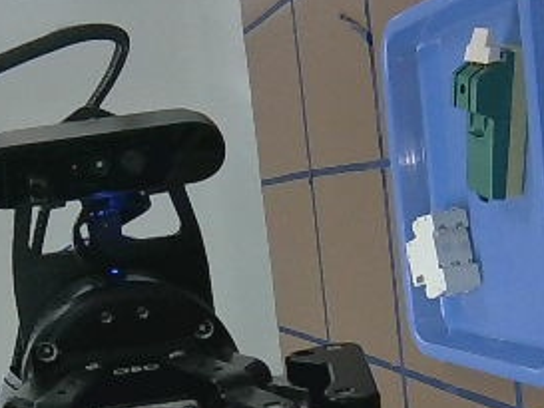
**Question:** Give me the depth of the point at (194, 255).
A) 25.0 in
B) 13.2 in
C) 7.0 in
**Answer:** B) 13.2 in

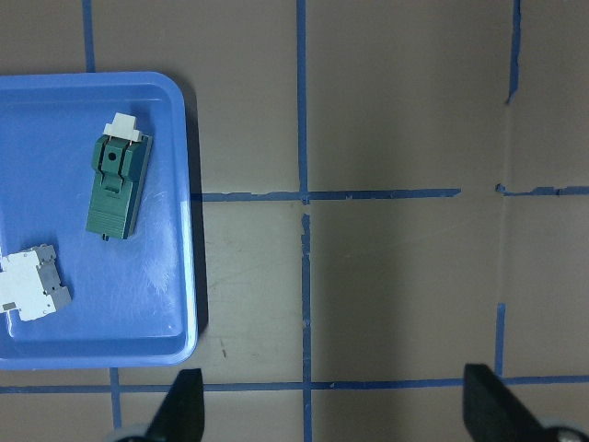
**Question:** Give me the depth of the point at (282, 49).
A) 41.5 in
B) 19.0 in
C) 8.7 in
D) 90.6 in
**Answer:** B) 19.0 in

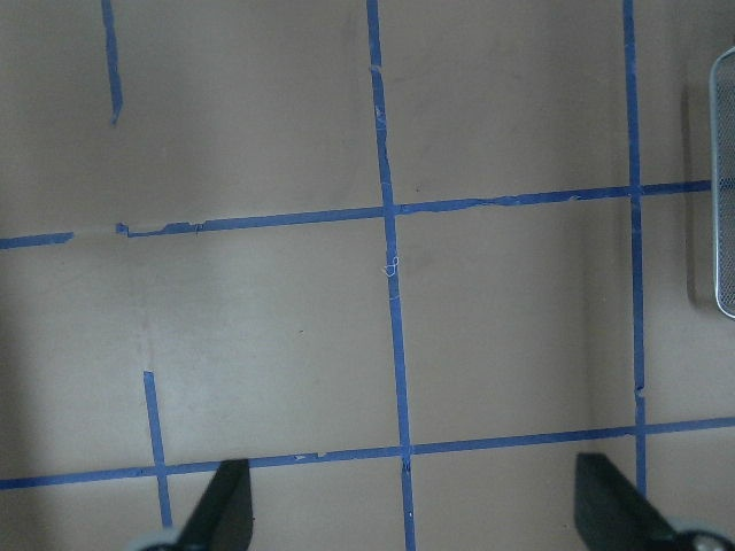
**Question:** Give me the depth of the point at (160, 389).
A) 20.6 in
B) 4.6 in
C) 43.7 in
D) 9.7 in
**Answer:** A) 20.6 in

